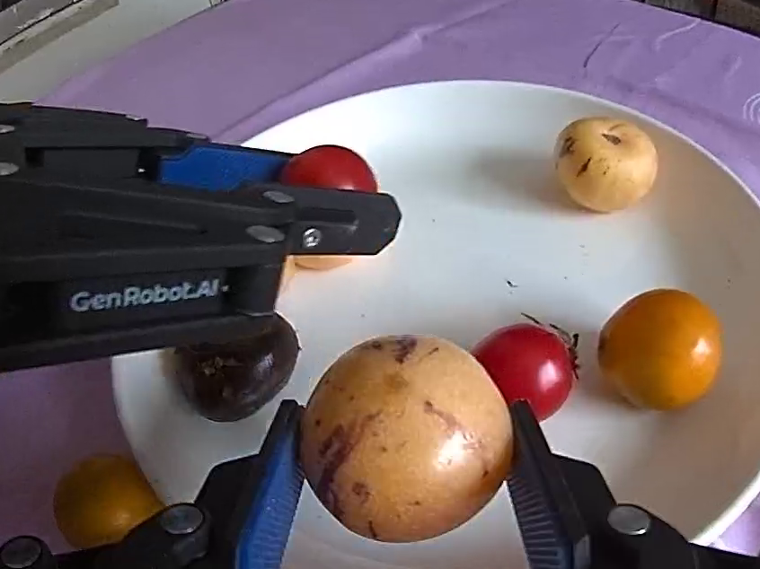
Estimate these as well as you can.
Given the white plate and the tan speckled passion fruit near (407,442), return the one closer to the camera.
Answer: tan speckled passion fruit
Planning a pinch grasp on the tan speckled passion fruit near (407,442): how wide is it? Use centimetres.
Answer: 4.1
How far into the scene is the red cherry tomato near (532,362), counting from the camera? Use centimetres.
Answer: 15.5
Now find how far the red cherry tomato near (532,362) is from the tan speckled passion fruit near (407,442). Use centimetres.
Answer: 6.9
